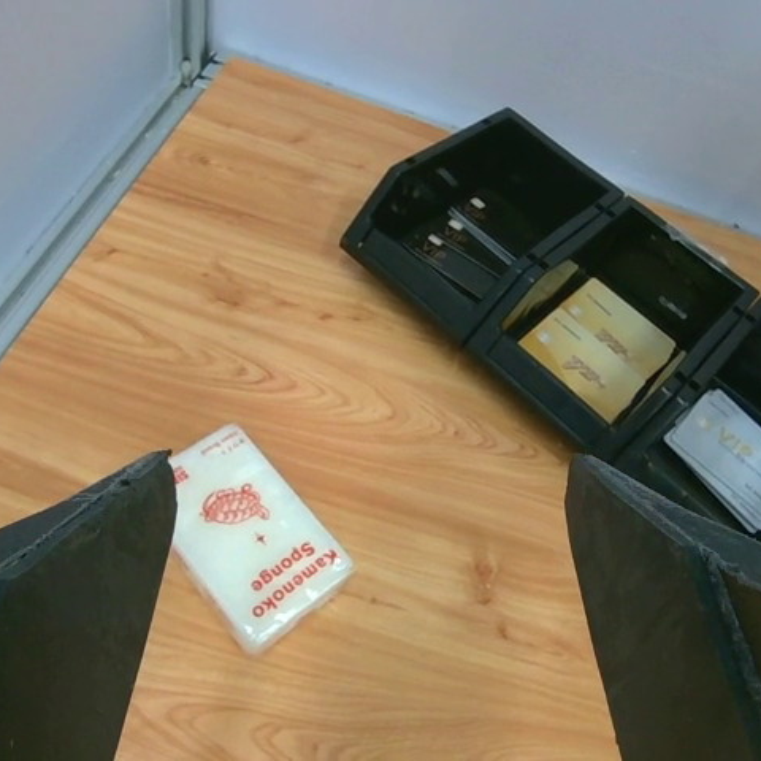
If a scanner swept across the photo starting from its left edge, which would it reach first, the silver card at (733, 460) or the white sponge packet at (256, 541)?
Options: the silver card | the white sponge packet
=> the white sponge packet
If the box drawn around the white sponge packet at (256, 541) is expanded until it covers the silver card at (733, 460) too, which vertical edge of the box stays where it was, the right or left one?
Options: right | left
=> left
